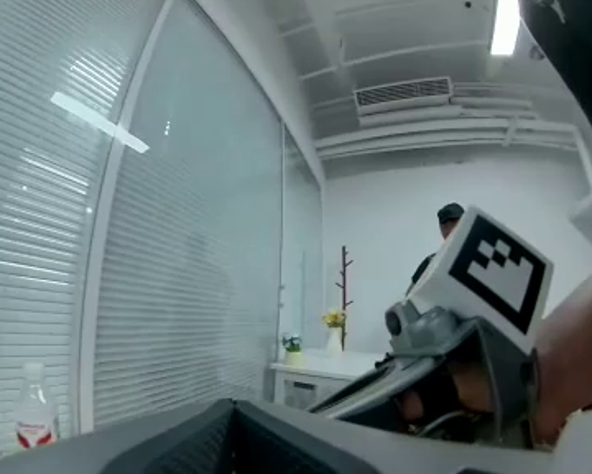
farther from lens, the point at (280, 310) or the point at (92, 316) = point at (280, 310)
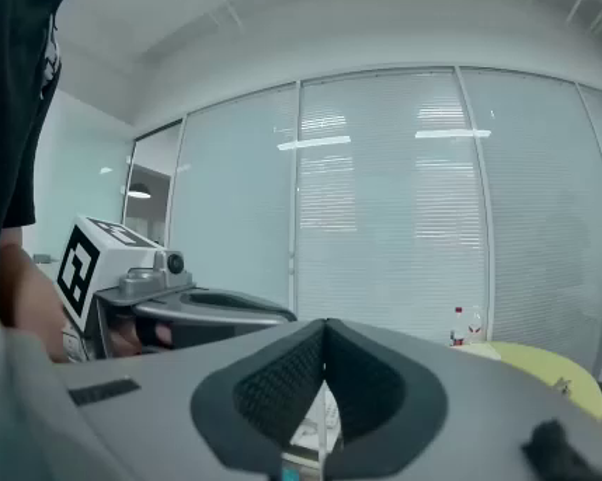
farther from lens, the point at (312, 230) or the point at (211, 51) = point at (211, 51)
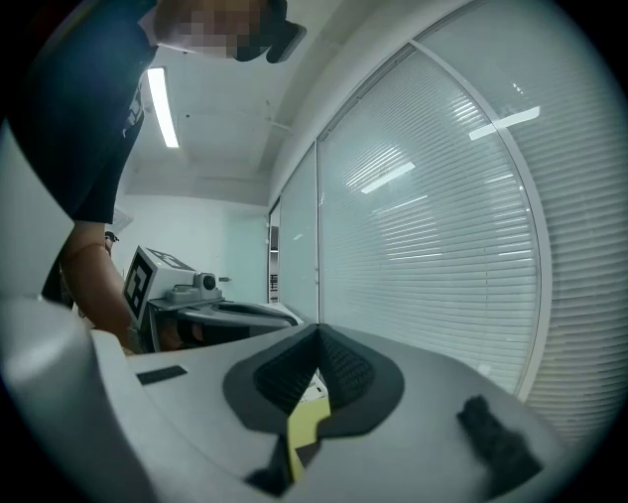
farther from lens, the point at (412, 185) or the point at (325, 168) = point at (325, 168)
